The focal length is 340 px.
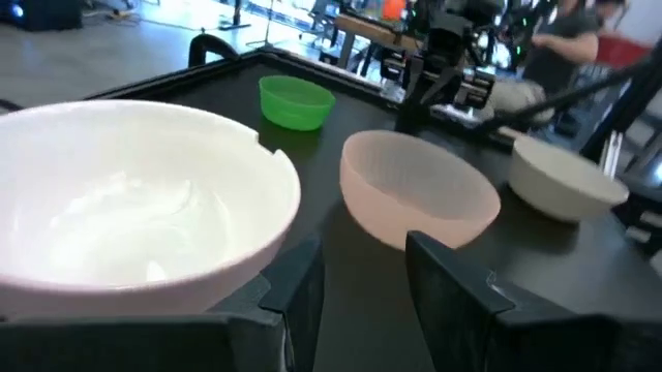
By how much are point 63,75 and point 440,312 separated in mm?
3168

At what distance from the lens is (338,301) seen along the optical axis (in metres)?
0.28

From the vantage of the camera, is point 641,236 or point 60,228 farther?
point 641,236

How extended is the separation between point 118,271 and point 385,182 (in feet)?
0.97

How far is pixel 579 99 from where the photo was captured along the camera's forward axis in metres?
0.66

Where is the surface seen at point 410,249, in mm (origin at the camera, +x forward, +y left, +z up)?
(100, -23, -18)

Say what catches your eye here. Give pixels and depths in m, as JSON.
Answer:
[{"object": "white bowl", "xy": [136, 207], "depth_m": 0.258}]

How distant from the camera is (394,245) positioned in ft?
1.11

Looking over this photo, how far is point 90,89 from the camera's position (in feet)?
7.69

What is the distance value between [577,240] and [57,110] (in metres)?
0.61

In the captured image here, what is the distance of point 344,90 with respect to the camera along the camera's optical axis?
2.459 ft

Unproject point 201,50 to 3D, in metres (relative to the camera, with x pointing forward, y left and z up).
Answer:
(0.660, 0.264, 0.275)

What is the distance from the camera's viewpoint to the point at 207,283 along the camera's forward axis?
148mm

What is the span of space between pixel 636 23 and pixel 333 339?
300.6cm

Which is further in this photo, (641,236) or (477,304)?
(641,236)

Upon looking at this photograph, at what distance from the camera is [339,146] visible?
1.701ft

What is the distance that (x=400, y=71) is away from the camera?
56.1 cm
